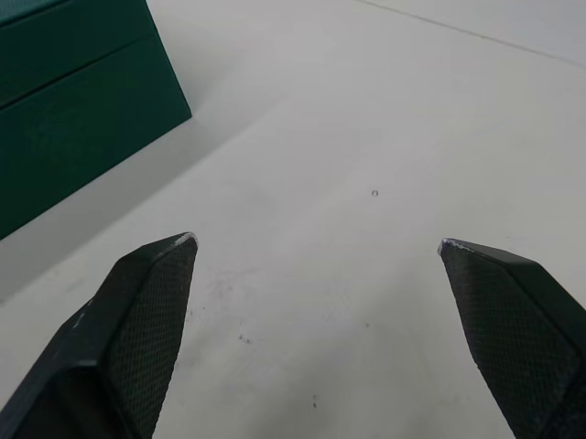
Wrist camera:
Judging by depth only, is the surface at (x=162, y=285) nearer to the viewer than the surface at (x=178, y=130)? Answer in JSON. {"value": true}
Camera distance of the surface at (x=421, y=407)? Answer in inches. Answer in JSON. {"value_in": 4.0}
What is the depth value of the surface at (x=293, y=267)? Answer in inches. Answer in JSON. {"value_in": 6.1}
Range to the surface at (x=120, y=92)? Answer in inches. Answer in JSON. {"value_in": 7.3}
how far the surface at (x=162, y=285) from the surface at (x=421, y=407)
Answer in inches. Answer in JSON. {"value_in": 3.2}
Kindly provide the distance between the surface at (x=526, y=307) and the surface at (x=293, y=267). Answer in inches. Answer in JSON. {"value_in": 3.9}
